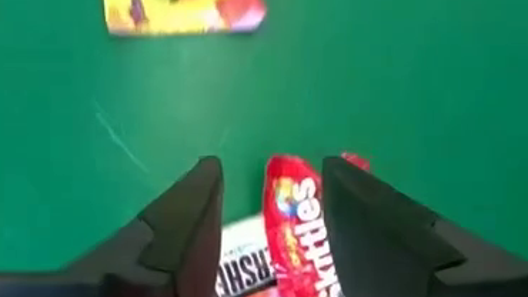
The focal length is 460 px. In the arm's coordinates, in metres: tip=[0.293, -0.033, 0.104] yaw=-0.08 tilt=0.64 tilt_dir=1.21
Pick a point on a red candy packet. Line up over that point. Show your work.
Red candy packet: pixel (303, 253)
Going straight down, the gripper lands at: (209, 202)
Error right in the image ≈ 0.042 m
Error up in the image ≈ -0.024 m
Image right, in the arm's axes = (cos(yaw), sin(yaw)) = (cos(-0.08), sin(-0.08)) = (0.997, -0.080)
Image up, in the arm's axes = (-sin(yaw), cos(yaw)) = (0.080, 0.997)
Move = error right × image right + error up × image up = 0.042 × (0.997, -0.080) + (-0.024) × (0.080, 0.997) = (0.040, -0.027) m
New position = tip + move = (0.293, -0.033) + (0.040, -0.027) = (0.333, -0.060) m
Length of the move = √(0.040² + (-0.027)²) = 0.048 m
Already lined up (within 0.02 m)? 0.048 ≥ 0.02, so no
